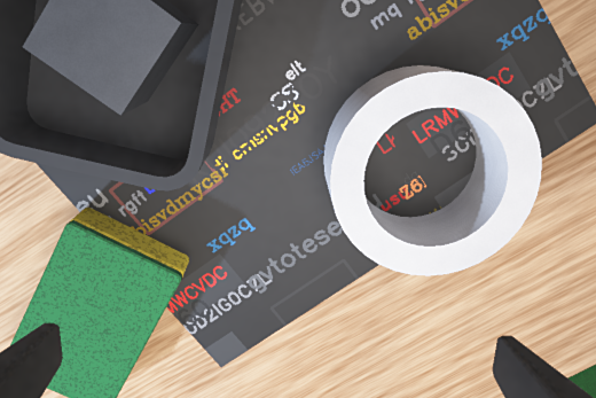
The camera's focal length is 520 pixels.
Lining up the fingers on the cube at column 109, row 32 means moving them 3.2 in to the left and 2.4 in up.
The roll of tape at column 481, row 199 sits 9.0 in from the gripper's fingertips.
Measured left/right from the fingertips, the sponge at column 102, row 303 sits 4.3 in to the left.
